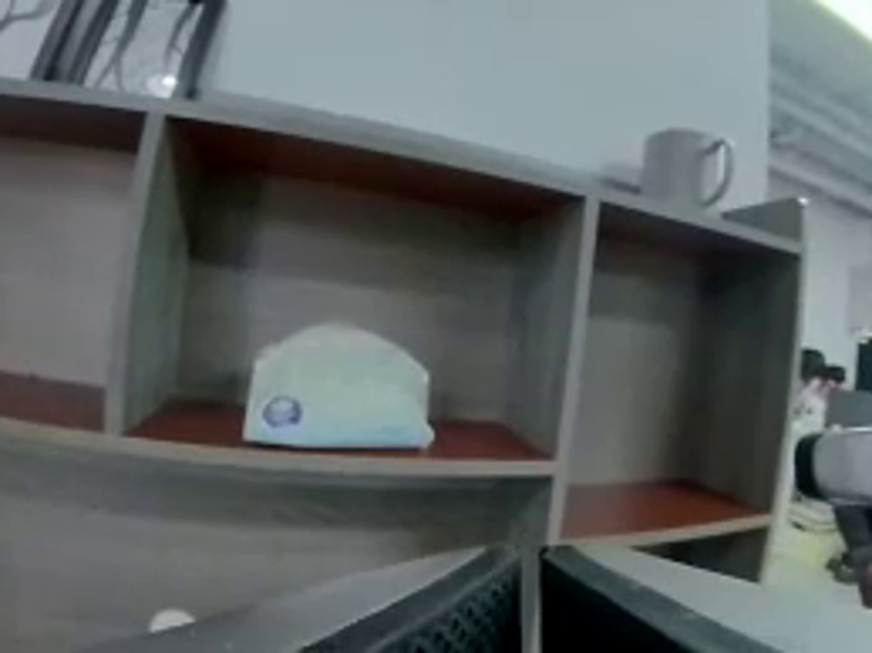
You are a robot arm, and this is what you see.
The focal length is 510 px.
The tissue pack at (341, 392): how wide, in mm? Maybe 86 mm.
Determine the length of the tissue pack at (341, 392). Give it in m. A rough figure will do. It's 0.12 m long.
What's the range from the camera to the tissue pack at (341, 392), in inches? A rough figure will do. The tissue pack at (341, 392) sits about 13 in away.
